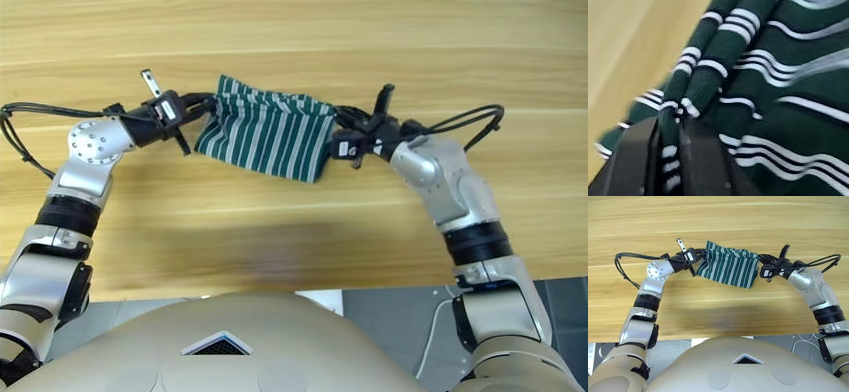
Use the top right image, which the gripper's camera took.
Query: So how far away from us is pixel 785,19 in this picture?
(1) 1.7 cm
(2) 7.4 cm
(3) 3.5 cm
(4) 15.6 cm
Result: 4
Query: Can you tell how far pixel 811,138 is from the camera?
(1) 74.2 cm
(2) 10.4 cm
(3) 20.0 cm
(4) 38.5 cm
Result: 2
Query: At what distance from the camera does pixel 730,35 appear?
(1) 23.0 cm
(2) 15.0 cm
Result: 2
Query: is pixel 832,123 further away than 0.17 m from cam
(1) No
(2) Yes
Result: 1
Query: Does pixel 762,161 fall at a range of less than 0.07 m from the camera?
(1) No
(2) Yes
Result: 1
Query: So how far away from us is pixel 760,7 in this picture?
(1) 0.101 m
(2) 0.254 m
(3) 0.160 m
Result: 3
